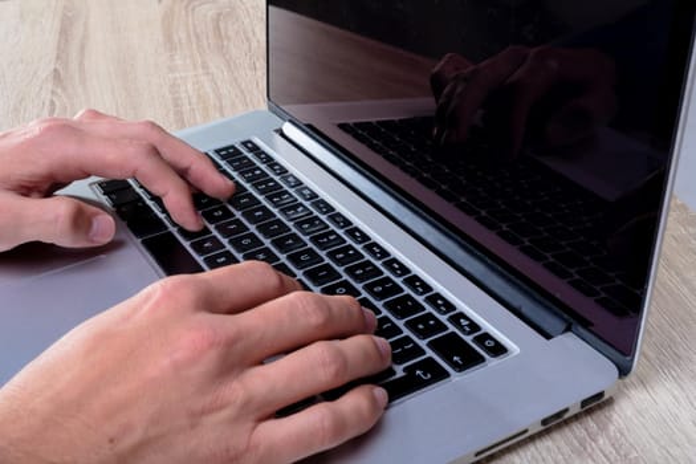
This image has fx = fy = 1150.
Can you see whether the spot at pixel (214, 89) or the laptop hinge is farther from the camera?
(A) the laptop hinge
(B) the spot at pixel (214, 89)
=> (B) the spot at pixel (214, 89)
Check whether the laptop keyboard at (310, 260) lies at a greater depth than the spot at pixel (573, 232).
(A) No
(B) Yes
=> (B) Yes
Please tell me the depth of the spot at pixel (66, 393) as seen from the camera.
(A) 51.2 cm
(B) 76.5 cm
(C) 114.3 cm
(D) 34.2 cm
=> (A) 51.2 cm
Tell me the distance from the viewpoint to the spot at pixel (203, 183).
(A) 181.5 cm
(B) 70.0 cm
(C) 112.7 cm
(D) 43.5 cm
=> (B) 70.0 cm
how far is the laptop keyboard at (310, 260) from the laptop hinge at (430, 232) in real life
(A) 7.0 cm
(B) 4.6 cm
=> (A) 7.0 cm
Distance of the spot at pixel (214, 89) relative to the spot at pixel (573, 232)?
(A) 64.7 cm
(B) 150.0 cm
(C) 42.5 cm
(D) 98.5 cm
=> (C) 42.5 cm
